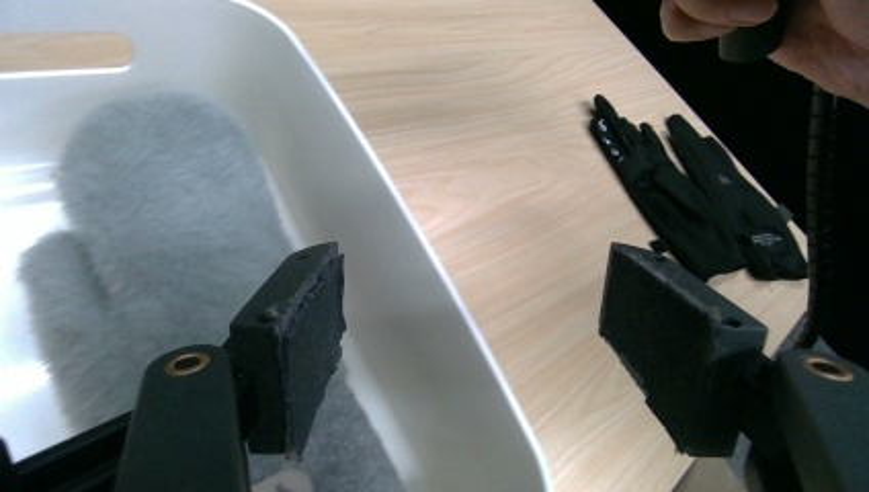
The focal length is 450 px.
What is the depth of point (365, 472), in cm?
21.3
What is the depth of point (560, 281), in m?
0.334
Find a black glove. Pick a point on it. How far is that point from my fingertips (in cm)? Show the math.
Where the fingertips would meet: pixel (472, 275), depth ≈ 11.4 cm
Black glove: pixel (679, 212), depth ≈ 42.9 cm
Forward = object depth - fingertip depth = 42.9 - 11.4 = 31.5 cm
Right of the fingertips ≈ 22.7 cm
Down from the fingertips ≈ -4.0 cm
Straight-line distance = √(forward² + right² + down²) = √(31.5² + 22.7² + (-4.0)²) = 39.0 cm
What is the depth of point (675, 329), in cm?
7.8
